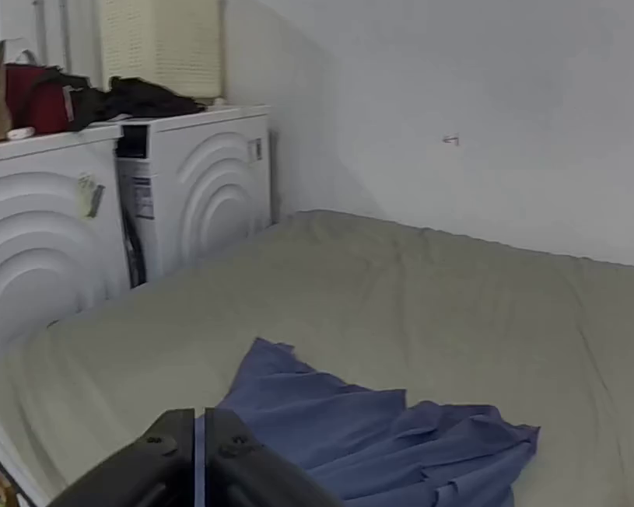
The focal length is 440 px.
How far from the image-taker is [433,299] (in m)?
0.883

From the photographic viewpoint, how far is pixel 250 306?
2.709 feet

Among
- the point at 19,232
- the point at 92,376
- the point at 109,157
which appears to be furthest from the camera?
the point at 109,157

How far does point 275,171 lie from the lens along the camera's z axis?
1645mm

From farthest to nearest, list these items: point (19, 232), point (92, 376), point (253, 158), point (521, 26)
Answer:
1. point (253, 158)
2. point (521, 26)
3. point (19, 232)
4. point (92, 376)

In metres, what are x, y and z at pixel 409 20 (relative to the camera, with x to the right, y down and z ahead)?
(0.322, -0.707, 1.253)

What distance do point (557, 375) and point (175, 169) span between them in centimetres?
95.6

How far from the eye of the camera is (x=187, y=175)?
1.117 m

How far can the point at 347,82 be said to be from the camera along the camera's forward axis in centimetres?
141.0

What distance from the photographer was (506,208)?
4.257 feet

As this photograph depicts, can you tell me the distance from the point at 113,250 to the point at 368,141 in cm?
89.8

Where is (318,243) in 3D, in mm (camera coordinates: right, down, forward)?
(5, -25, 1166)

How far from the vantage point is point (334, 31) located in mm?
1369

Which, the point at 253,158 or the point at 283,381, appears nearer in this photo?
the point at 283,381

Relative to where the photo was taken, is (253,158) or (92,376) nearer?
(92,376)

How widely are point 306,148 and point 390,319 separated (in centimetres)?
91.7

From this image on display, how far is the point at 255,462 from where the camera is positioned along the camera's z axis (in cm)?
8.4

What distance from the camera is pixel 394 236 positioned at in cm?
124.8

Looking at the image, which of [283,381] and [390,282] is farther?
[390,282]

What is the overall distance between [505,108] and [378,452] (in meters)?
1.085

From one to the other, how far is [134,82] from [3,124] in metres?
0.546

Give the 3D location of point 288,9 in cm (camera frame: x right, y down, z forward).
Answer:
(-6.3, -85.7, 141.1)

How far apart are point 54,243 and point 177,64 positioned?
0.810m
